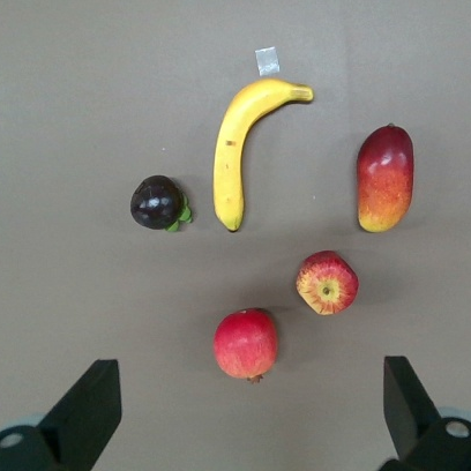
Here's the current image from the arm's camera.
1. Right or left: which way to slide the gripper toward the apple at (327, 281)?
right
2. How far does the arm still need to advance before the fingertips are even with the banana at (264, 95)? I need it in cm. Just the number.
35.1
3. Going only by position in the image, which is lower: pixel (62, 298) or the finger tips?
the finger tips
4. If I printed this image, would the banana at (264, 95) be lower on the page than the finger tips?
no
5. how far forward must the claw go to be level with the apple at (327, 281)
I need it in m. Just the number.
0.333
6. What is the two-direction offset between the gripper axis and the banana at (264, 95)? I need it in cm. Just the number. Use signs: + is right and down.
-1.1, -14.8
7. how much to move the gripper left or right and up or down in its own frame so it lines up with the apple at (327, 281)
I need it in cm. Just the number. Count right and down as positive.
5.9, 5.9
